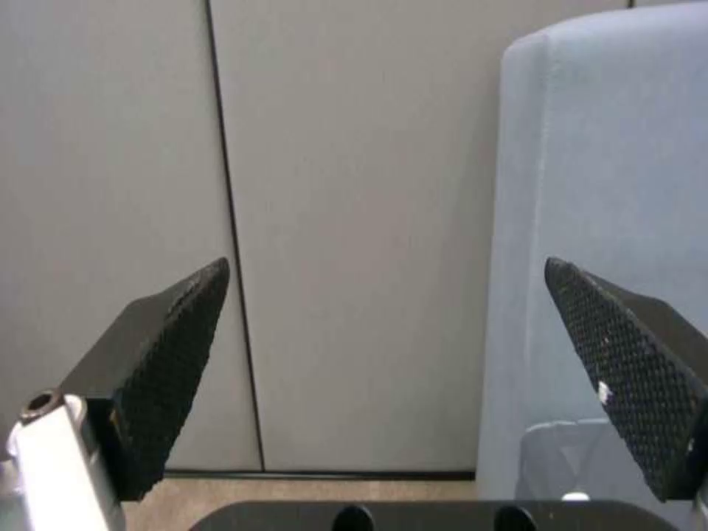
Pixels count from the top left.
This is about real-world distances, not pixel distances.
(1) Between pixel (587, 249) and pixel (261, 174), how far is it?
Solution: 41.6 centimeters
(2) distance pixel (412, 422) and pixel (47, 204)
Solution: 66.6 centimeters
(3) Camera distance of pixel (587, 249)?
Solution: 34.2 centimeters
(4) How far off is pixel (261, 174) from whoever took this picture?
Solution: 52.9 centimeters
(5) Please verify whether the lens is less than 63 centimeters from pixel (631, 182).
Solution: yes
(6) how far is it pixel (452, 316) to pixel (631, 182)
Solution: 29.6 centimeters
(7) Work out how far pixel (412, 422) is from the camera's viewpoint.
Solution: 65.3 centimeters
